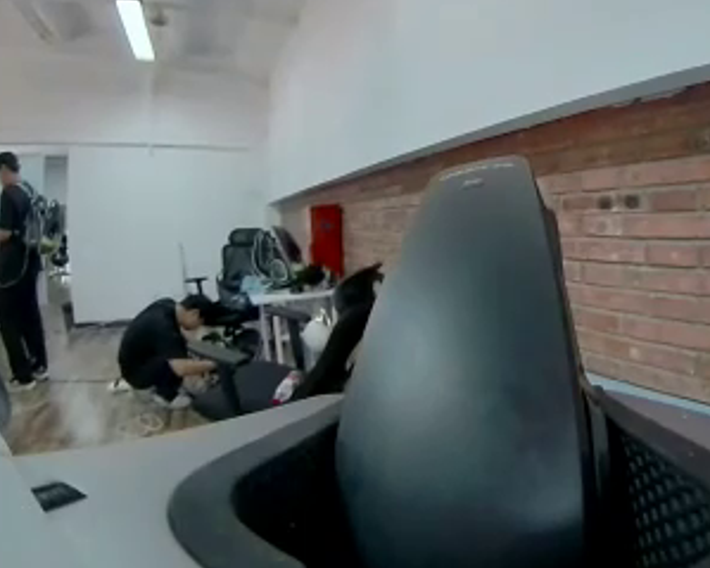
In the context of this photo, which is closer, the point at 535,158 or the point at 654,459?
the point at 654,459

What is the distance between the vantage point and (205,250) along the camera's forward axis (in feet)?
14.563

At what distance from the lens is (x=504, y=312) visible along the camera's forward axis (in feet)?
0.291

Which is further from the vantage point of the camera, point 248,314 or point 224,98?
point 224,98

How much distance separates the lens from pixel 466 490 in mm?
73

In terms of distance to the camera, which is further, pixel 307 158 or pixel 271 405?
pixel 307 158

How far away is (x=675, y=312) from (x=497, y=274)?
771mm

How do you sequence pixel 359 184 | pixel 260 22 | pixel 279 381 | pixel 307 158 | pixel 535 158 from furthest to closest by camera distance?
pixel 260 22
pixel 307 158
pixel 359 184
pixel 279 381
pixel 535 158

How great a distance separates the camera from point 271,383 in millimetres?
1729

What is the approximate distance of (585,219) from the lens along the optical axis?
73.8 cm

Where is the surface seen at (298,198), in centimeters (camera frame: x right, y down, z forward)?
(-54.5, -77.0, 335.9)

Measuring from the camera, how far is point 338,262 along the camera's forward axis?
2.466 m

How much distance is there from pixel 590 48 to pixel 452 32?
0.544 m

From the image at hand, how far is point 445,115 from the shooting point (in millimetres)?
1004

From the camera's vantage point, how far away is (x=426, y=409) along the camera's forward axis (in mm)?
86

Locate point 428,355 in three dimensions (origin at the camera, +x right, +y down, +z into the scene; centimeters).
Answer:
(1.8, 1.9, 9.4)

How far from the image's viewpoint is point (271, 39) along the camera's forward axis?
3384 mm

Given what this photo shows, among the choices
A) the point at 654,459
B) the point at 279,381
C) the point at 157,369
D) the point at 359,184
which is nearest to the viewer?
the point at 654,459

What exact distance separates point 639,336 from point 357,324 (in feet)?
2.999

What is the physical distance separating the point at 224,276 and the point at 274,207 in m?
1.362

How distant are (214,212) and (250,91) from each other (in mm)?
1529

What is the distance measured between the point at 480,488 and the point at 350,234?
7.394ft

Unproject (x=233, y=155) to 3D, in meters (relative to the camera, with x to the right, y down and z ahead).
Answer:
(-1.527, -1.480, 4.302)
